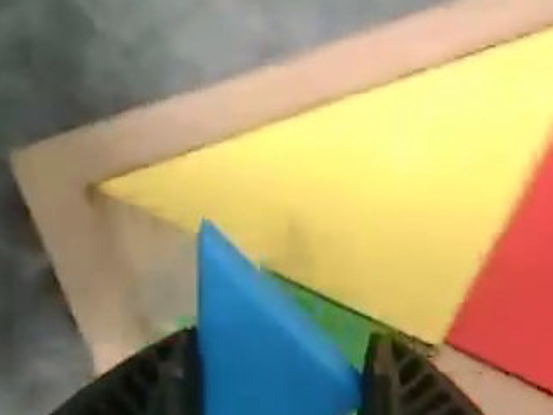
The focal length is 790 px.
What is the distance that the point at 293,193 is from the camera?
0.474 ft

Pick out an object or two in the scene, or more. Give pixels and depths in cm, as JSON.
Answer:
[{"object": "blue triangle", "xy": [247, 398], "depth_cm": 12.2}, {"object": "square wooden tray", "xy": [347, 77], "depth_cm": 14.3}, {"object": "yellow triangle", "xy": [382, 207], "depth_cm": 14.6}]

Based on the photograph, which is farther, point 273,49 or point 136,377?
point 273,49

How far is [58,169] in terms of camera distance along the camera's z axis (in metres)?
0.142

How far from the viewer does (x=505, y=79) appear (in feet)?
0.470

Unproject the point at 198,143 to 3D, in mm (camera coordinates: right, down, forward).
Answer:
(-14, -12, 143)

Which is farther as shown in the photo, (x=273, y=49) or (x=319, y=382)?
(x=273, y=49)

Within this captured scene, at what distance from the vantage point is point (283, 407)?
0.121 m

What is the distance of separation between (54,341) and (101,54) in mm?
57

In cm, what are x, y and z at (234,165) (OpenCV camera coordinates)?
(-0.8, -0.8, 14.3)

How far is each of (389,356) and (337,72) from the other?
0.176ft

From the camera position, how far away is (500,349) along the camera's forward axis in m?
0.153

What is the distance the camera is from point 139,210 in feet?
0.473

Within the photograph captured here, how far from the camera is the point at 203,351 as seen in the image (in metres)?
0.122

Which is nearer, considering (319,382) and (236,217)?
(319,382)

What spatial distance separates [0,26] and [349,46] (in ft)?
0.208

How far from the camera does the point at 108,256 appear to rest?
145 mm

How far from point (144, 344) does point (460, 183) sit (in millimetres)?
67
